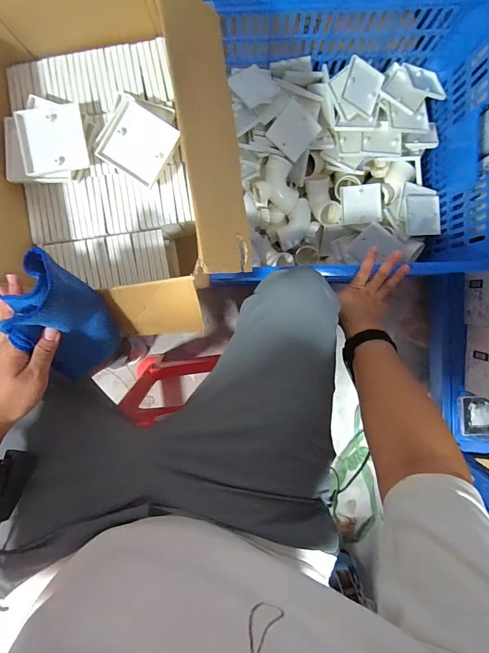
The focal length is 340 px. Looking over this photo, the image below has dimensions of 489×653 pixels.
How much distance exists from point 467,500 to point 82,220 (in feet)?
1.825

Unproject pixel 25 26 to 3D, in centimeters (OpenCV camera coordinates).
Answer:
(-27.7, -38.0, 42.5)

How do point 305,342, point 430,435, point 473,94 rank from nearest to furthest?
point 430,435 → point 305,342 → point 473,94

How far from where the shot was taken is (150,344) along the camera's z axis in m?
0.995

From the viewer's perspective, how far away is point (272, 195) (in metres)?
0.744

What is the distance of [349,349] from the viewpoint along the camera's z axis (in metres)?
0.493

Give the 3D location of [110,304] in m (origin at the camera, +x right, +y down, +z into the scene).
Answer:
(-0.165, -0.028, 0.414)

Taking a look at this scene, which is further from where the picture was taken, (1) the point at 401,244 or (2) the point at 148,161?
(1) the point at 401,244

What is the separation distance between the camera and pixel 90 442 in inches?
17.60

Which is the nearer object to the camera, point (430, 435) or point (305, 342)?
point (430, 435)

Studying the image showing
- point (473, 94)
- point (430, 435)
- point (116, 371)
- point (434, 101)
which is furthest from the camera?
point (116, 371)

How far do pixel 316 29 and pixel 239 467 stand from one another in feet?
2.433

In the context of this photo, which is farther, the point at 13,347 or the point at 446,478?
the point at 13,347

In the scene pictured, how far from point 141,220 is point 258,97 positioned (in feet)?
1.327

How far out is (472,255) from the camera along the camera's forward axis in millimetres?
622

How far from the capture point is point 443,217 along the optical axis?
0.714m

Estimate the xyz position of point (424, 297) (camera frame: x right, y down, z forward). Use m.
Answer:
(0.497, -0.079, 0.926)

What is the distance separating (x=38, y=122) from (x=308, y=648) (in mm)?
614

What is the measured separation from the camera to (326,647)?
0.677 ft

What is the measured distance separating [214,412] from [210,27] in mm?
484

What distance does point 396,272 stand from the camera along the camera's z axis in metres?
0.563

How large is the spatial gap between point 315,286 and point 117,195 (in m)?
0.316

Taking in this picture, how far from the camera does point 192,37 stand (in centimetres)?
38.9
